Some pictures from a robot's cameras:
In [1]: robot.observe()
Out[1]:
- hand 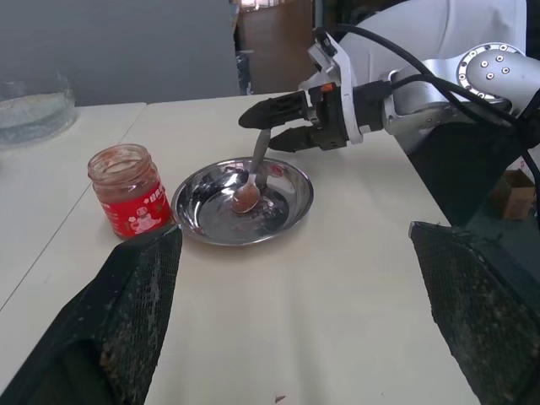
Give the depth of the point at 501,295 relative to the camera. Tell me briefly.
Around 2.5in.
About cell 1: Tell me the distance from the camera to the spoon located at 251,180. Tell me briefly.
Around 14.0in.
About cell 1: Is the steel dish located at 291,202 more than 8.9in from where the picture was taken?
Yes
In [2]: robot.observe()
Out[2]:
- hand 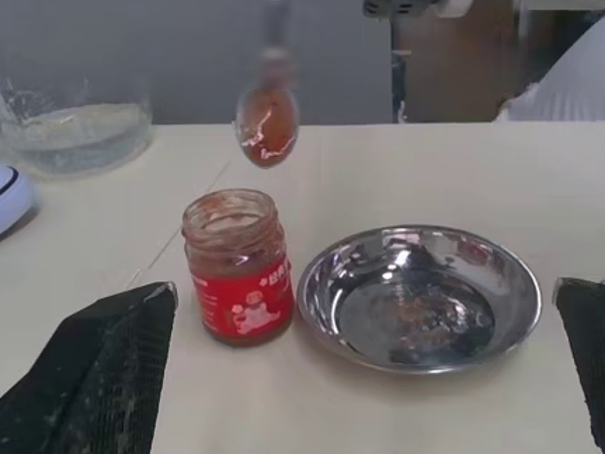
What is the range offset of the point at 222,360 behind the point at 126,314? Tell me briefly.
Looks like 9.5in.
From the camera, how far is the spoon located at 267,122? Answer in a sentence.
I'd estimate 9.3in.
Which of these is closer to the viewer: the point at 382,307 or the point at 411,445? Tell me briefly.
Should be the point at 411,445.
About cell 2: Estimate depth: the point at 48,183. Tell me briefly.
Looks like 22.8in.
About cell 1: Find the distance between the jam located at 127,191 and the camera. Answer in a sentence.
It's about 11.4in away.
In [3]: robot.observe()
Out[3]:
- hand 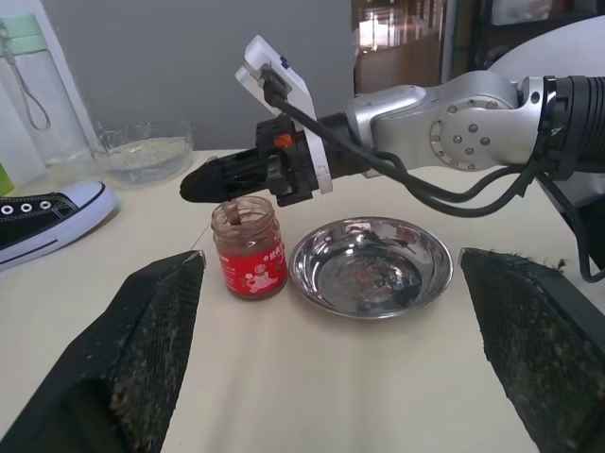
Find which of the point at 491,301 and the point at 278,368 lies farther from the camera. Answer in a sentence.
That would be the point at 278,368.
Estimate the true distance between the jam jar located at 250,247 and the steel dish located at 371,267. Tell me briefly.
Around 4.5in.
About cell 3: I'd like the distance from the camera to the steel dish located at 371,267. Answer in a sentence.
The depth is 13.5in.
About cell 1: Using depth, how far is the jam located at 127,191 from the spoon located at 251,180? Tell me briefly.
Estimated: 4.9in.
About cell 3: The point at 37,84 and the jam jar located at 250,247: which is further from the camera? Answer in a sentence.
The point at 37,84 lies farther out.
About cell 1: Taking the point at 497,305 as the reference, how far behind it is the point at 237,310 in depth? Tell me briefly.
7.4in more distance.
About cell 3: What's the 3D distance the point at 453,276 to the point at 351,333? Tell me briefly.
4.3in or so.
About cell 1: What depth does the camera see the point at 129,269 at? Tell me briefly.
Roughly 2.7in from the viewpoint.
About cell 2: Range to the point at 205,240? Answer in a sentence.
The depth is 11.8in.
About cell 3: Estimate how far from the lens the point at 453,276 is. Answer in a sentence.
I'd say 12.8in.
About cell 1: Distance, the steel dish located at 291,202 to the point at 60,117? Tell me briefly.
Best guess: 17.6in.
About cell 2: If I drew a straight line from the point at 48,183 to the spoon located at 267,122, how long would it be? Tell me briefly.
Close to 16.6in.
